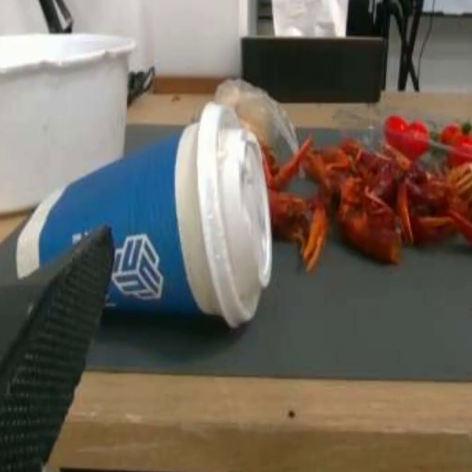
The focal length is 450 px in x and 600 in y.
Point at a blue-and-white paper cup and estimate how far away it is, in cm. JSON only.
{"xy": [181, 203], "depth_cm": 20.3}
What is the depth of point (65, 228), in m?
0.225
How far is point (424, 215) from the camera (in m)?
0.324
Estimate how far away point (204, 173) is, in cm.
20.1
